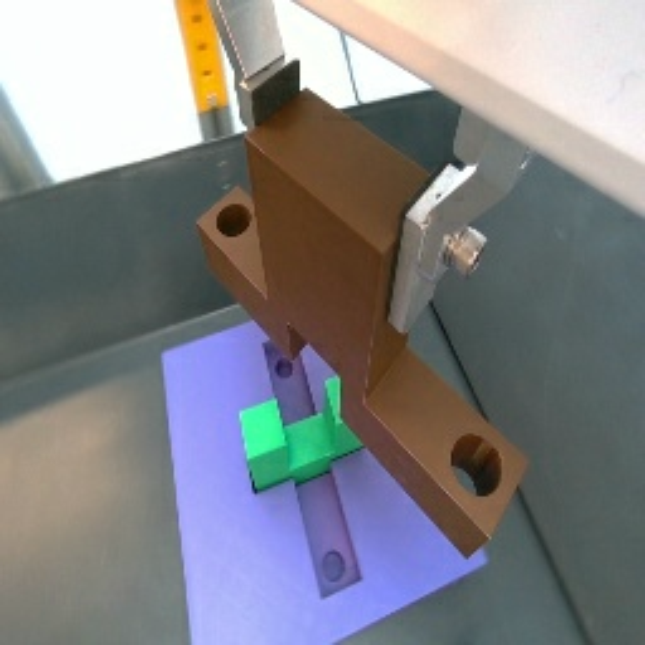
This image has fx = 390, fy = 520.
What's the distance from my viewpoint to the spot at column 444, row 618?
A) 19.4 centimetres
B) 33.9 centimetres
B
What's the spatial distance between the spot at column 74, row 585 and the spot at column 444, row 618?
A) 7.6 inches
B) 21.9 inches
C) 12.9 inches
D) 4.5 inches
C
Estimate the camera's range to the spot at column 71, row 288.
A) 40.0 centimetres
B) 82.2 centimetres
A
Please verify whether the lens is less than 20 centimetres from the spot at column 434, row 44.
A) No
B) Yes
B
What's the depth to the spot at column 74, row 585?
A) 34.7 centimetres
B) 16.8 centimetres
A
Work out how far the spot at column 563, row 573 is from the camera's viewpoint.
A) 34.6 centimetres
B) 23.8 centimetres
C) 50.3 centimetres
A
